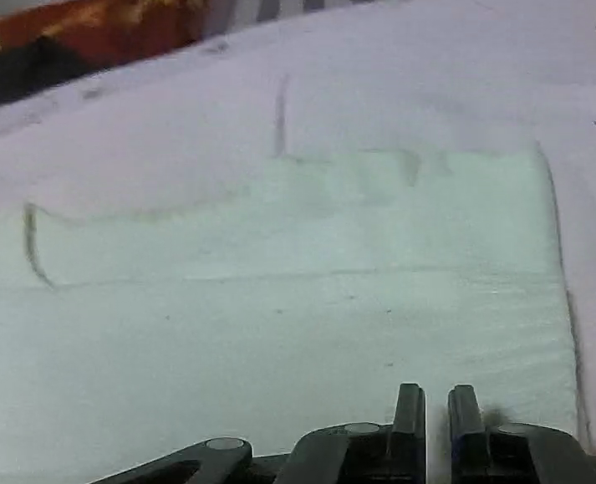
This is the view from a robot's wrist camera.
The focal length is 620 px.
The surface at column 365, row 104 lies at roughly 350 mm from the camera.
The camera sees the cloth at column 205, row 307 at a depth of 259 mm.
Comparing how far the surface at column 51, row 114 and the surface at column 523, row 159 are from the camera, the nearer is the surface at column 523, row 159.
In camera coordinates, the surface at column 129, row 225 has a depth of 321 mm.
The z-distance from the camera to the surface at column 527, row 77 is 338 mm.
The camera is separated from the surface at column 167, row 395 by 231 mm.
Between the surface at column 51, row 114 and the cloth at column 205, row 307, the distance is 287 mm.
